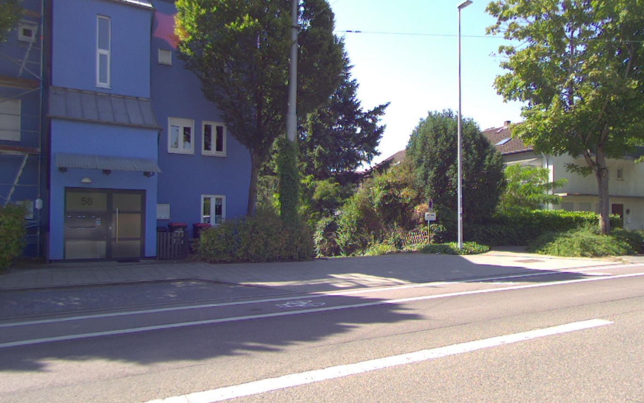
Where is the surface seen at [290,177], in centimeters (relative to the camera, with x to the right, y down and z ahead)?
(-105, -76, 1527)

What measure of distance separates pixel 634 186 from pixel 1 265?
42.4 m

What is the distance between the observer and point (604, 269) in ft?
43.1

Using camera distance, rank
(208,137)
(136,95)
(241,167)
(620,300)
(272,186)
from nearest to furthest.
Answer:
(620,300) → (136,95) → (241,167) → (208,137) → (272,186)

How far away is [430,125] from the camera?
74.3 ft

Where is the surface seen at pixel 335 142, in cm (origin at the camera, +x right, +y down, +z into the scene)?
(106, -430, 3530)

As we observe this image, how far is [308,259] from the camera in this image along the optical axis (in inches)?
575

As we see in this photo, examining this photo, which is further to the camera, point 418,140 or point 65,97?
point 418,140

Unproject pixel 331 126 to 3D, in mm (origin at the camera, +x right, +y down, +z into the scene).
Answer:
(712, -5782, 37251)

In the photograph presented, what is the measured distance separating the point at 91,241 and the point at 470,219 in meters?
16.9

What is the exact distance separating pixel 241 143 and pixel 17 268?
911cm

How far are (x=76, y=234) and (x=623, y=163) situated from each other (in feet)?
129

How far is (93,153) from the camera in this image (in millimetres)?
13313

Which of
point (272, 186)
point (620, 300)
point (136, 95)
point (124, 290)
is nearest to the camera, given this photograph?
point (620, 300)

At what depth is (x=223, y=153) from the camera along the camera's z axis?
17949mm

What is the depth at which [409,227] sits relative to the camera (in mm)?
23298

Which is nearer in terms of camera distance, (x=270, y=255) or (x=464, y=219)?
(x=270, y=255)

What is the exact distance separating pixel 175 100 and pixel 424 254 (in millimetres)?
10856

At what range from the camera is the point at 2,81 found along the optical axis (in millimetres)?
14091

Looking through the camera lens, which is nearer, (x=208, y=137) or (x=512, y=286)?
(x=512, y=286)

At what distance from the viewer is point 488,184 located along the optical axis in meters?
22.7

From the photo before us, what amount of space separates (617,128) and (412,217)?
10.5 meters

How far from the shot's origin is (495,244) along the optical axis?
72.6 ft
